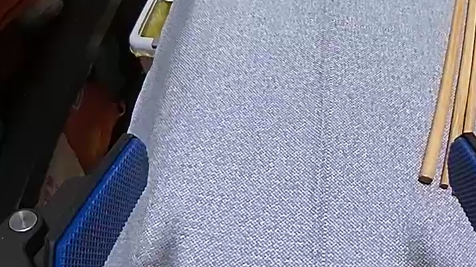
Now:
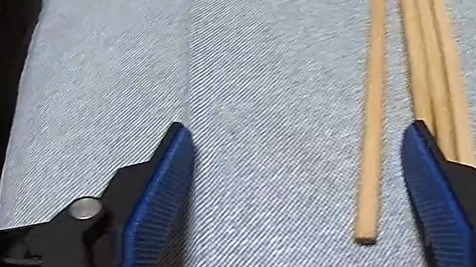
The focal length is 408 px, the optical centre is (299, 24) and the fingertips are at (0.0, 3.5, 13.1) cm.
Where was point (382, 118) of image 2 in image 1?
[444, 111]
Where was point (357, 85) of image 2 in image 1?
[430, 87]
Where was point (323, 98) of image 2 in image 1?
[408, 90]
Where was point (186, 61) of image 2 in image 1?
[321, 46]
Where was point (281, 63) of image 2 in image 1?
[384, 63]
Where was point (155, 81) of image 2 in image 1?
[298, 54]
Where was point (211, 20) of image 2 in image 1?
[339, 23]
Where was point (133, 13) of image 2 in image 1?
[280, 4]
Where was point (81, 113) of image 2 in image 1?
[240, 64]
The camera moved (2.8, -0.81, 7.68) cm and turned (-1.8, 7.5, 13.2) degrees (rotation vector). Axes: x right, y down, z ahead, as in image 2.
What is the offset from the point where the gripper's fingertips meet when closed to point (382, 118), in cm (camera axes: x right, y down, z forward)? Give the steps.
In image 1: (444, 111)
Lens distortion: large, but it has little effect on this depth
Corrected for the turn = (444, 111) rotated by (1.8, -7.5, -13.2) degrees = (400, 67)
Disparity in y = 67 - 118 = -51 px
Pixels from centre = 67 - 24 = 43 px
Depth = (focal length * move down - pixels from centre * move ahead) / disparity = (408 * (-0.81) - 43 * 7.68) / (-51) = (-330.48 - 330.24) / (-51) = -660.72 / (-51) = 13.0 cm
Right of the camera = (x - centre x) * depth / focal length = (382 - 299) * 13.0 / 408 = 2.6 cm
Down from the camera = (y - centre y) * depth / focal length = (118 - 24) * 13.0 / 408 = 3.0 cm
From the fingertips = (right, down, depth) - fingertips = (2.6, 3.0, 13.0) - (0.0, 3.5, 13.1) = (2.6, -0.5, -0.1) cm
Would the fingertips close on that exact spot? maybe
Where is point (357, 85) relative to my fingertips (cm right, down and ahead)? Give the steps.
In image 1: (430, 87)
Lens distortion: small
Corrected for the turn = (430, 87) rotated by (1.8, -7.5, -13.2) degrees = (382, 48)
Disparity in y = 48 - 85 = -37 px
Pixels from centre = 48 - 24 = 24 px
Depth = (focal length * move down - pixels from centre * move ahead) / disparity = (408 * (-0.81) - 24 * 7.68) / (-37) = (-330.48 - 184.32) / (-37) = -514.8 / (-37) = 13.9 cm
Right of the camera = (x - centre x) * depth / focal length = (357 - 299) * 13.9 / 408 = 2.0 cm
Down from the camera = (y - centre y) * depth / focal length = (85 - 24) * 13.9 / 408 = 2.1 cm
From the fingertips = (right, down, depth) - fingertips = (2.0, 2.1, 13.9) - (0.0, 3.5, 13.1) = (2.0, -1.4, 0.8) cm
Would the fingertips close on that exact spot? maybe
